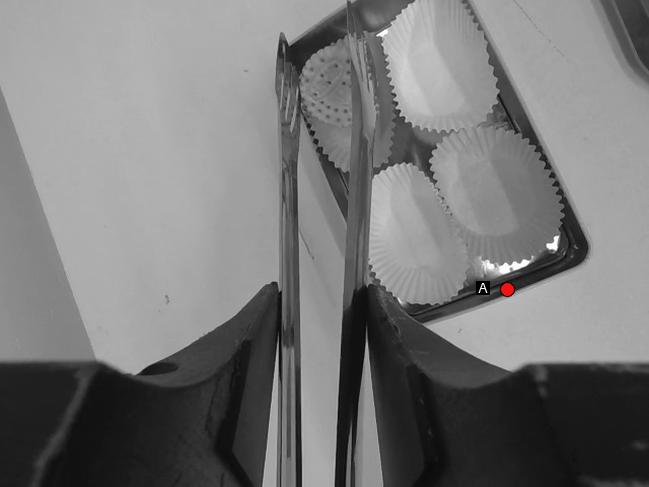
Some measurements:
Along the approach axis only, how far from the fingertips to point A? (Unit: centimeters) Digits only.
3.8
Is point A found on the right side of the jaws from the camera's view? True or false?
true
